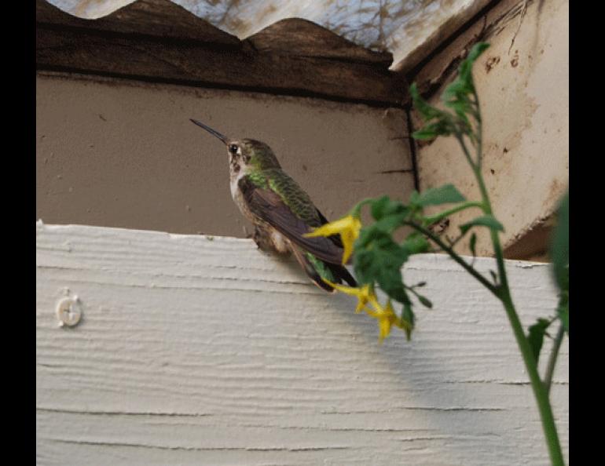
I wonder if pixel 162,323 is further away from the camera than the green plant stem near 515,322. yes
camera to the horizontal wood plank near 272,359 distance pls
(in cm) around 66.6 centimeters
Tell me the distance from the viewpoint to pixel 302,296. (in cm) around 68.8 centimeters
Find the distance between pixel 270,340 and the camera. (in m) around 0.669 meters
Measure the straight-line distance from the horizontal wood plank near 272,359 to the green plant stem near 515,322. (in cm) around 17.5 centimeters
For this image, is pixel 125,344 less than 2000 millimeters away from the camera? yes
